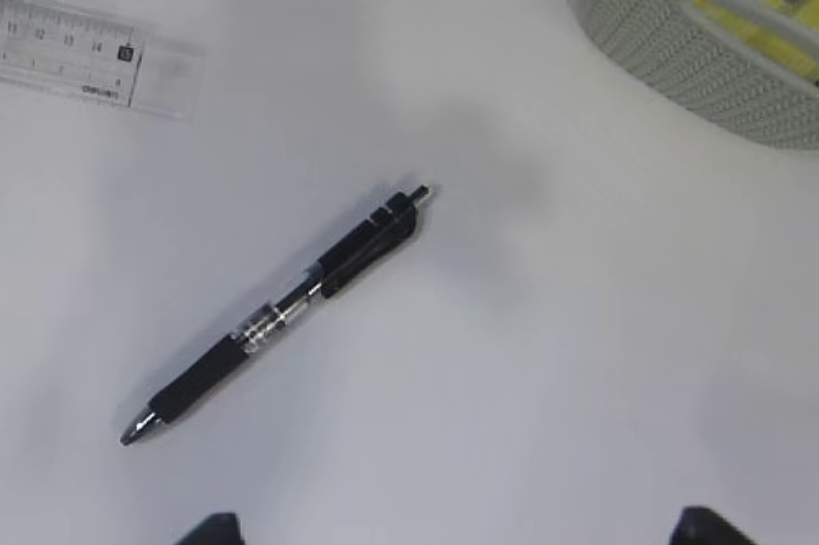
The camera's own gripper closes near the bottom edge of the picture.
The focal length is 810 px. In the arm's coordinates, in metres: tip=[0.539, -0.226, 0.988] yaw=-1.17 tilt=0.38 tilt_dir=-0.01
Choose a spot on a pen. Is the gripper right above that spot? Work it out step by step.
Pen: at (391, 226)
Spot straight below the gripper: (366, 387)
Offset right in the picture ≈ 0.010 m
Offset up in the picture ≈ 0.063 m
Picture right, in the arm's axes = (cos(yaw), sin(yaw)) = (cos(-1.17), sin(-1.17)) = (0.390, -0.921)
Picture up, in the arm's axes = (-sin(yaw), cos(yaw)) = (0.921, 0.390)
Move = offset right × picture right + offset up × picture up = 0.010 × (0.390, -0.921) + 0.063 × (0.921, 0.390) = (0.062, 0.015) m
Target = tip + move = (0.539, -0.226) + (0.062, 0.015) = (0.601, -0.211) m
Distance to move = √(0.062² + 0.015²) = 0.064 m
Lined up (within 0.02 m)? 0.064 ≥ 0.02, so no
